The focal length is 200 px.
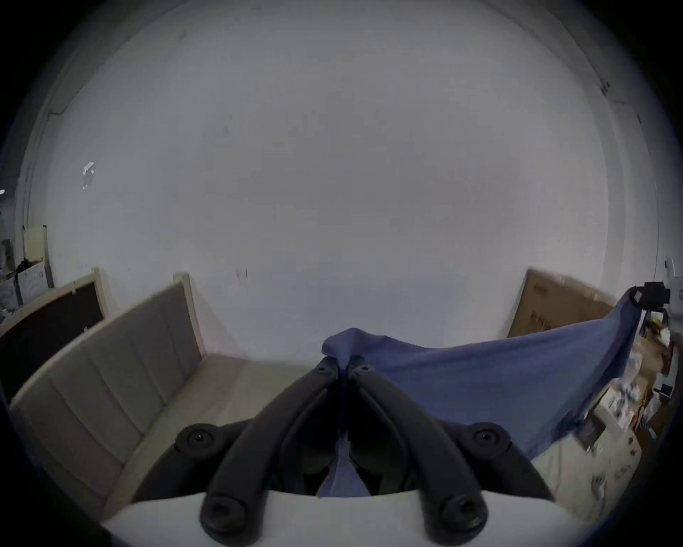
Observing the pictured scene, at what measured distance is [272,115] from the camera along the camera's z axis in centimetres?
53.2

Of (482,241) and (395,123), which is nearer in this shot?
(395,123)

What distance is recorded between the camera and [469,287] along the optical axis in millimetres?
712

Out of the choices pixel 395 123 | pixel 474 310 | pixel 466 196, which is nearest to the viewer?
pixel 395 123

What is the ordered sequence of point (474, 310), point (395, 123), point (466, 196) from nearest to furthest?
point (395, 123) < point (466, 196) < point (474, 310)

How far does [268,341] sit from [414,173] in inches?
32.91

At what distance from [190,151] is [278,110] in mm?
379

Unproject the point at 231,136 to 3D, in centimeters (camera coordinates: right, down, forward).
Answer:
(-39.5, -49.2, 54.5)

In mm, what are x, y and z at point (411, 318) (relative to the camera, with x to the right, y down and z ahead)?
(270, 172, 741)

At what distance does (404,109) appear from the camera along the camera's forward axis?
53.0cm

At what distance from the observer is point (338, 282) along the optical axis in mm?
696

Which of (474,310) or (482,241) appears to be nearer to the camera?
(482,241)

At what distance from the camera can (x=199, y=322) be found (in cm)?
73.8

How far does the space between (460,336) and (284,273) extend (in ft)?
2.565

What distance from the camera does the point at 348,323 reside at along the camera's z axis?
0.739 meters

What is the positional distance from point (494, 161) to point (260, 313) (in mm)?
1104

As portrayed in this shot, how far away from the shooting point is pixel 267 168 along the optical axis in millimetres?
586

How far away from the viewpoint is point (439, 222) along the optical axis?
0.643m

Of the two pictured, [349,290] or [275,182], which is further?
[349,290]

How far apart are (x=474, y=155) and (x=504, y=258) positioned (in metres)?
0.439

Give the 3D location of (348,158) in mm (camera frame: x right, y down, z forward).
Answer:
(22, -373, 585)

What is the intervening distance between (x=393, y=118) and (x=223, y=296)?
904 mm

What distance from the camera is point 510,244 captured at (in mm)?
663
